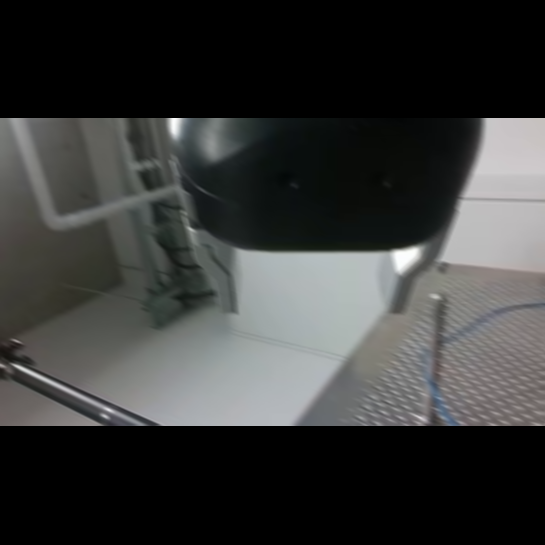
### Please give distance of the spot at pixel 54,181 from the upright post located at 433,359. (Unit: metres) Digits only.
2.45

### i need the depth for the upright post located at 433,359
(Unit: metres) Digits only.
0.42

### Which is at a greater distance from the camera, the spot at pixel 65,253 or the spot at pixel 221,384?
spot at pixel 65,253

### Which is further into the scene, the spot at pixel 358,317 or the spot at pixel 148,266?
spot at pixel 148,266

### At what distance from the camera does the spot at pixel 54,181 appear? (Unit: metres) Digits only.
2.37

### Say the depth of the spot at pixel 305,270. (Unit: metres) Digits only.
1.66

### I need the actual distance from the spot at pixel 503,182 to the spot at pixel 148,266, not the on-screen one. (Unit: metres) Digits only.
1.59

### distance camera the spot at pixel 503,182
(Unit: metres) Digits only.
1.16

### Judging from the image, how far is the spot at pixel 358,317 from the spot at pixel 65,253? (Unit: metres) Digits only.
1.78

